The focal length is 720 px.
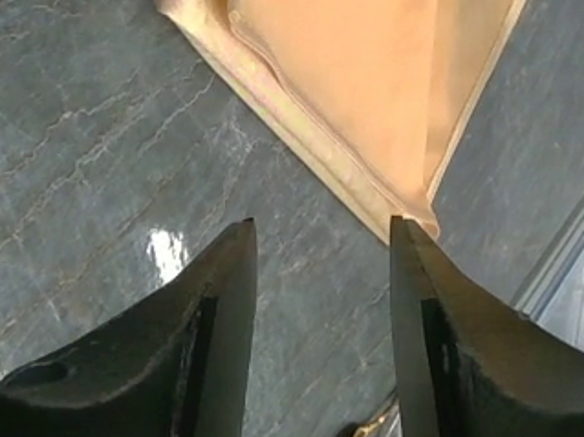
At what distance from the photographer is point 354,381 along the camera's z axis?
435mm

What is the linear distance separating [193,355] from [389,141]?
0.972 ft

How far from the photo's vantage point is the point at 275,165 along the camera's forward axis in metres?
0.303

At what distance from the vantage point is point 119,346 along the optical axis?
0.085 metres

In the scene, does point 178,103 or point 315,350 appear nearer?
point 178,103

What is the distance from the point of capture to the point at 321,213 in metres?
0.344

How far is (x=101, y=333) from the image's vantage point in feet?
0.298

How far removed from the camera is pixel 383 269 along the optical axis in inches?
16.50

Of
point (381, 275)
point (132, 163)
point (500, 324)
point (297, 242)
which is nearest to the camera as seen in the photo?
point (500, 324)

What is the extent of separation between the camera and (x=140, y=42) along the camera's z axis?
22.4 centimetres

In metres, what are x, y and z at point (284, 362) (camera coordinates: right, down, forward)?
(-0.003, 0.071, 0.363)

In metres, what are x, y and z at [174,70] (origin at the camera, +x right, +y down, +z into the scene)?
(-0.039, -0.050, 0.240)

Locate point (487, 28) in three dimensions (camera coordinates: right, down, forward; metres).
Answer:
(0.120, -0.116, 0.425)

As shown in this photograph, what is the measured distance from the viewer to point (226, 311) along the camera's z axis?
10.0cm

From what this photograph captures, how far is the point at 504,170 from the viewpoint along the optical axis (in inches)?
20.90

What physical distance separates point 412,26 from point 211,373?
297 millimetres

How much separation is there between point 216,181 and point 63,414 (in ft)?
0.767

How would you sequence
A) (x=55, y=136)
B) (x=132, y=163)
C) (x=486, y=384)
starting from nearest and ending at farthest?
(x=486, y=384) → (x=55, y=136) → (x=132, y=163)

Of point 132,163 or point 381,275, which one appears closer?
point 132,163

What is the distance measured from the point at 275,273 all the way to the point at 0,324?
0.134m

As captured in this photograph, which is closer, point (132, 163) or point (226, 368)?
point (226, 368)

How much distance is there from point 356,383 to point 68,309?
0.237m

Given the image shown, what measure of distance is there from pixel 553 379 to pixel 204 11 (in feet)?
0.581
